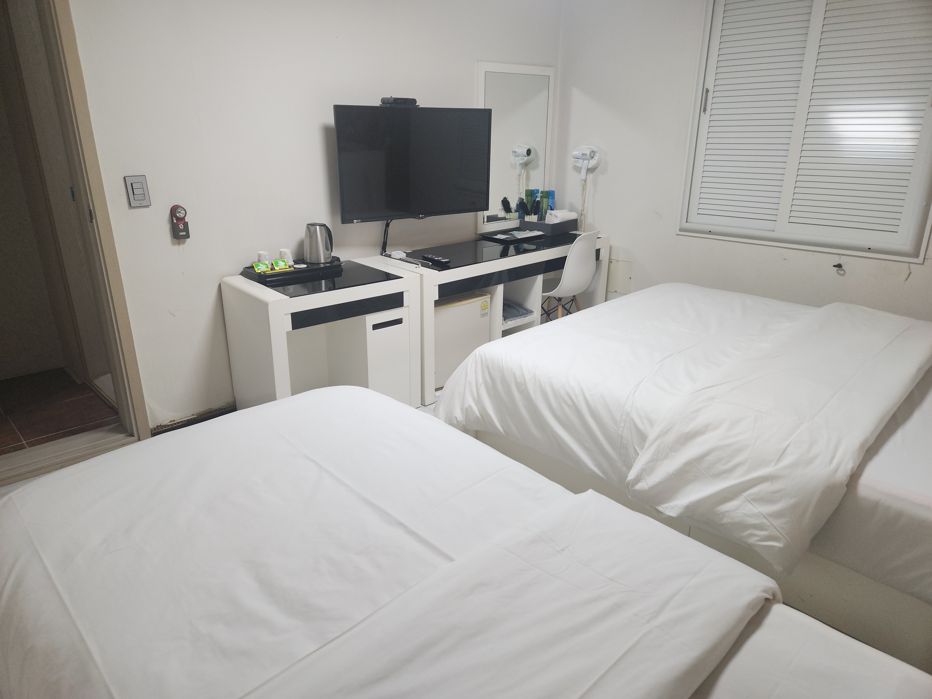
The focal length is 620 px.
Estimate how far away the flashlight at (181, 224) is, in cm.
270.9
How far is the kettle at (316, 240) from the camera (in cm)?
309.9
